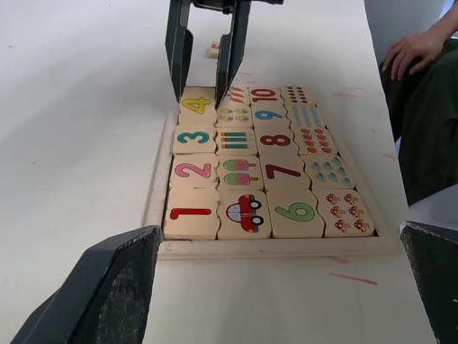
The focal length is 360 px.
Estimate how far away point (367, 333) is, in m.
0.147
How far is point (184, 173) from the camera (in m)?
0.214
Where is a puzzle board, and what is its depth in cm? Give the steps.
Pixel: (257, 178)
Edges: (155, 173), (357, 169)
Size in the image = sqrt((357 - 155)^2 + (173 - 169)^2) = 202 px
Actual size: about 12.9 cm
Depth = focal length * actual size / size in the image = 360 * 12.9 / 202 = 23.0 cm
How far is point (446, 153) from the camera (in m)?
0.806
